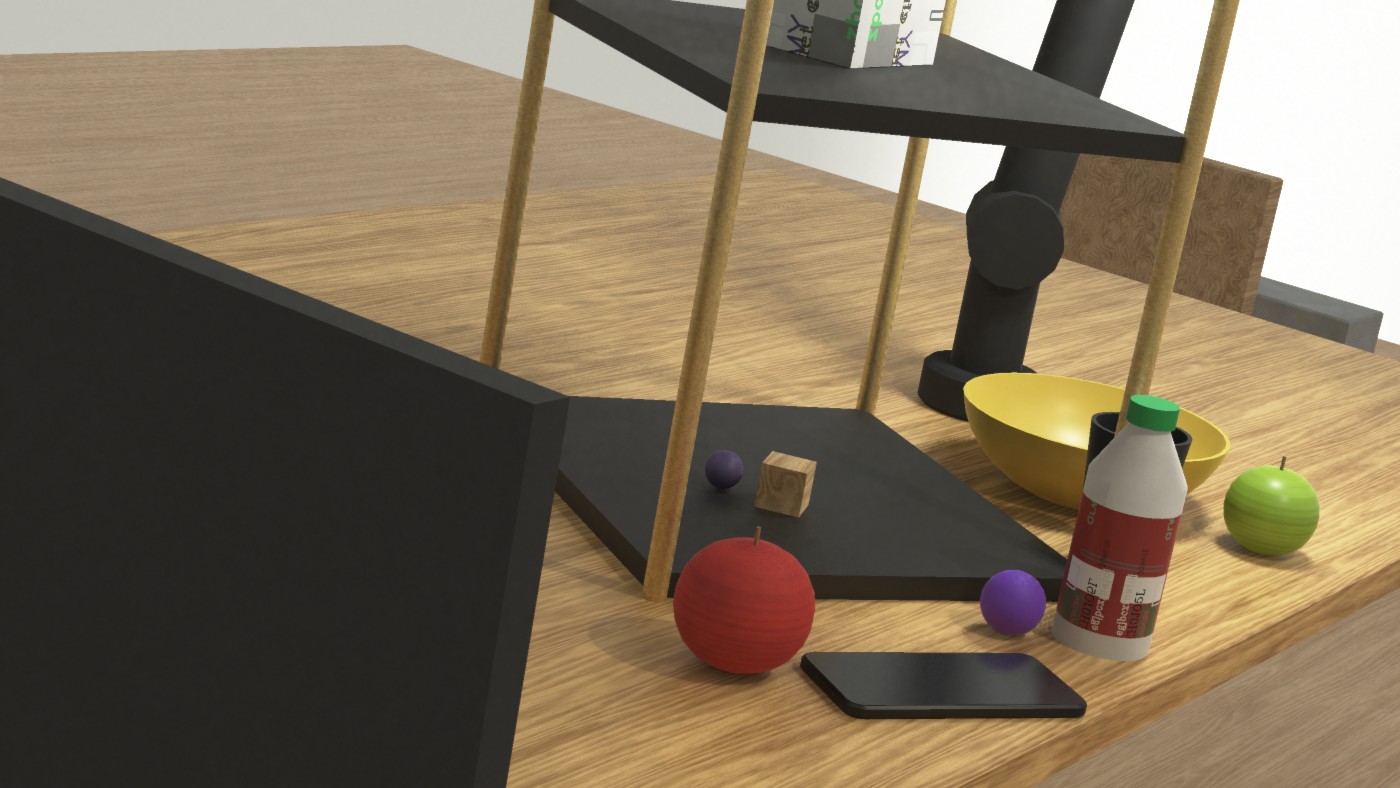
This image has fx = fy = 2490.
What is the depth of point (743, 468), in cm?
169.0
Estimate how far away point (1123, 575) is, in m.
1.488
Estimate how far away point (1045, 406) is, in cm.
189.5
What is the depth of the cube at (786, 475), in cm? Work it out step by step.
True size ≈ 3.8 cm
Opposite edges: (778, 512), (791, 456)
Apparent size = √((791 - 778)² + (512 - 456)²) = 57 px
Depth = focal length × true size / apparent size = 2490 × 3.8 / 57 = 166.0 cm
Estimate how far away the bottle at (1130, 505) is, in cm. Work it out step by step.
True size ≈ 16.1 cm
Opposite edges: (1096, 656), (1156, 397)
Apparent size = √((1156 - 1096)² + (656 - 397)²) = 266 px
Depth = focal length × true size / apparent size = 2490 × 16.1 / 266 = 150.7 cm
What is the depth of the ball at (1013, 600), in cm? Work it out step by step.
True size ≈ 3.9 cm
Opposite edges: (1013, 570), (1013, 635)
Apparent size = 635 - 570 = 65 px
Depth = focal length × true size / apparent size = 2490 × 3.9 / 65 = 149.4 cm
